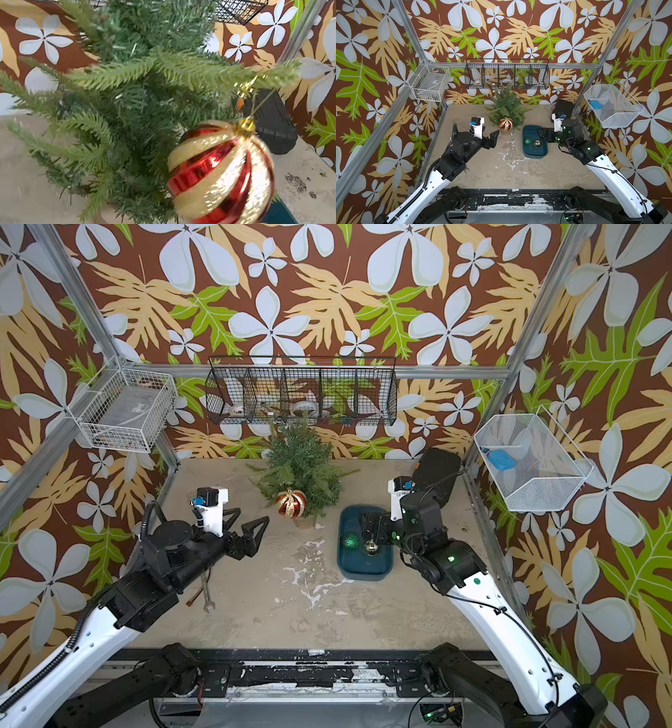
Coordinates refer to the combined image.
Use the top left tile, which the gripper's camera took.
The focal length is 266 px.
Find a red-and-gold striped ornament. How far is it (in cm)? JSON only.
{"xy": [218, 178], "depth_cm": 15.6}
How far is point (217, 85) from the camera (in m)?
0.158
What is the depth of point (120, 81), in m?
0.170
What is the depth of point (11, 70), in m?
0.526
